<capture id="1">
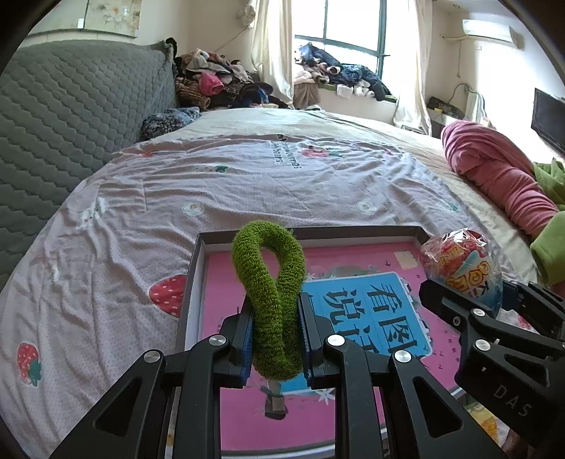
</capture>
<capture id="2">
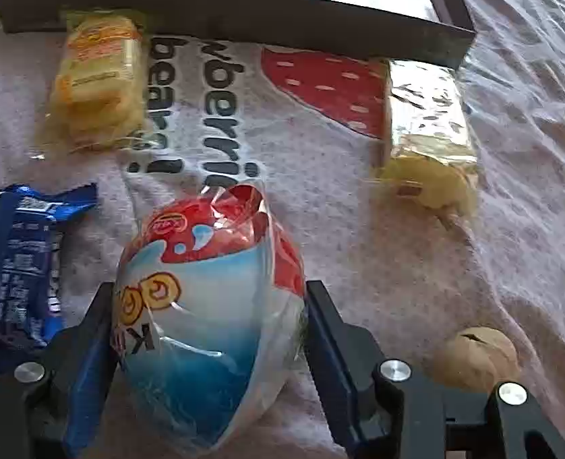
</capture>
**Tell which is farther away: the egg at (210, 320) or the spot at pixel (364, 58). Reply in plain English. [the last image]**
Given the egg at (210, 320) and the spot at pixel (364, 58), the farther one from the lens is the spot at pixel (364, 58).

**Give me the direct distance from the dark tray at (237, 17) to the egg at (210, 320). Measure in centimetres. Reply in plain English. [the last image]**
The egg at (210, 320) lies at a distance from the dark tray at (237, 17) of about 18.0 centimetres.

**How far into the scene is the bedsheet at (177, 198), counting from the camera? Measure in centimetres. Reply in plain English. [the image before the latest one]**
As far as I can tell, the bedsheet at (177, 198) is 33.0 centimetres from the camera.

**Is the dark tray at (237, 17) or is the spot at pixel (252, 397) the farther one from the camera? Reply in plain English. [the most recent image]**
Of the dark tray at (237, 17) and the spot at pixel (252, 397), the camera is farther from the dark tray at (237, 17).

